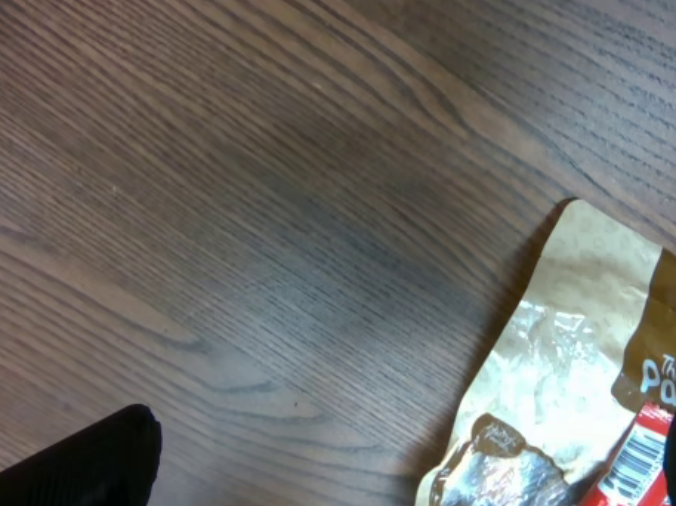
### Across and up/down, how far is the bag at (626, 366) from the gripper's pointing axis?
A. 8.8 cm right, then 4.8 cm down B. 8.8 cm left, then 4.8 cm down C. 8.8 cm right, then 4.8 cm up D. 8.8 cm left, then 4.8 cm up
A

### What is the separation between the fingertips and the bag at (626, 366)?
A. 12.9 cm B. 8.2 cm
A

